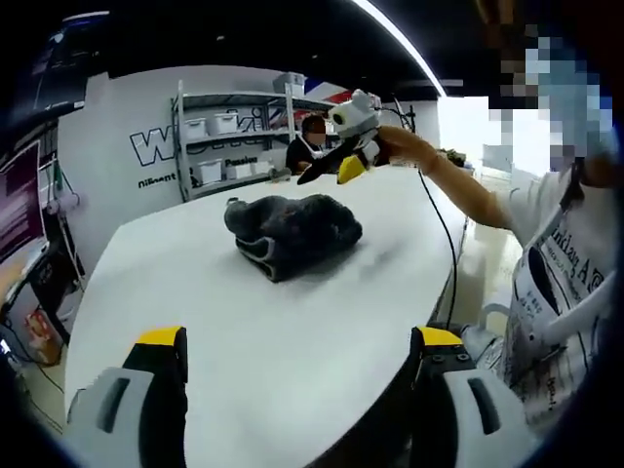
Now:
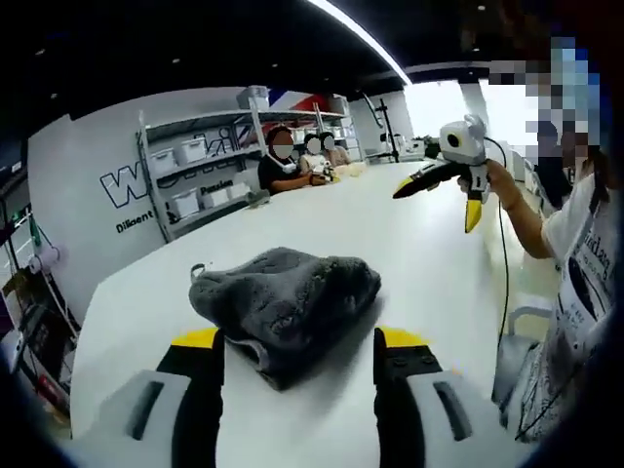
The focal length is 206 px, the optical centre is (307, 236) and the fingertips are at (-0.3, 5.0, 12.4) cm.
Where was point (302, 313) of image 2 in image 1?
[302, 218]
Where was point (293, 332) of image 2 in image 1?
[297, 226]
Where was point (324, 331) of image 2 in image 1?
[316, 242]
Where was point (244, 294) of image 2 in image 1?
[268, 206]
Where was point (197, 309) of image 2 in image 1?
[228, 222]
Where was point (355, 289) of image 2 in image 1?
[340, 222]
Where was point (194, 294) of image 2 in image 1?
[231, 210]
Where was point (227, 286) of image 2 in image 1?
[257, 202]
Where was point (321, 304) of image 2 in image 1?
[315, 218]
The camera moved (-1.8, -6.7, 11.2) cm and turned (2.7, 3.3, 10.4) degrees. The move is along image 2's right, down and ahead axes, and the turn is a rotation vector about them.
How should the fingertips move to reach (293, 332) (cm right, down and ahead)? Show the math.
In image 1: (297, 226)
Lens distortion: too large to triangulate
Estimated depth ≈ 13.9 cm
Right of the camera ≈ -1.0 cm
Down from the camera ≈ 7.1 cm
From the fingertips = (right, down, depth) − fingertips = (-1.0, 7.1, 13.9) − (-0.3, 5.0, 12.4) = (-0.7, 2.1, 1.5) cm
Is that point where the fingertips would close? no
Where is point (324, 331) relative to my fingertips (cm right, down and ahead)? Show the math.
In image 1: (316, 242)
Lens distortion: too large to triangulate
Estimated depth ≈ 18.0 cm
Right of the camera ≈ 1.6 cm
Down from the camera ≈ 9.0 cm
From the fingertips = (right, down, depth) − fingertips = (1.6, 9.0, 18.0) − (-0.3, 5.0, 12.4) = (1.9, 4.0, 5.6) cm
Is that point where the fingertips would close? no
